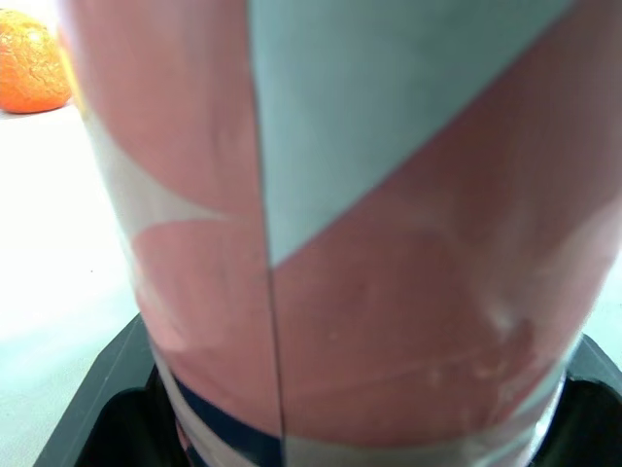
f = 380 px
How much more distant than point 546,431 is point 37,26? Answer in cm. Close to 21.2 centimetres.
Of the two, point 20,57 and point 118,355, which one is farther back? Point 20,57 is the more distant one.
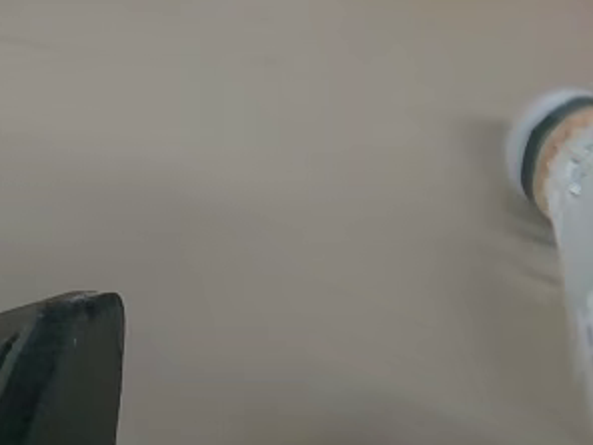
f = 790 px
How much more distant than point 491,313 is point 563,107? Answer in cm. Close to 2.4 centimetres.
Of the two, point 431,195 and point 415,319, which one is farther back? Point 431,195 is the more distant one.
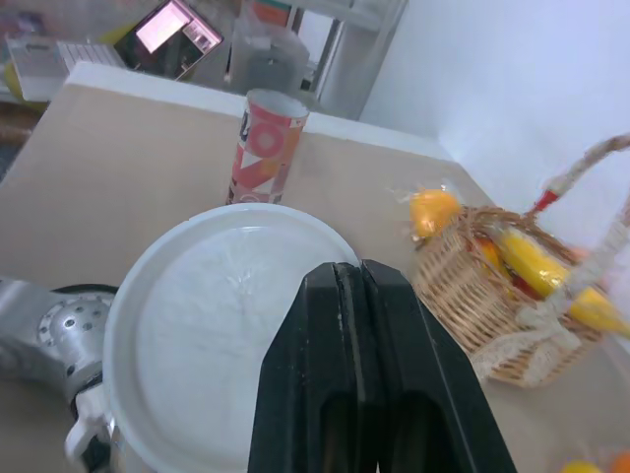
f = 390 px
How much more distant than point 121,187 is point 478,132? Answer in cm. Close to 34.8 centimetres.
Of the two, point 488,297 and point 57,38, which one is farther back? Point 57,38 is the more distant one.
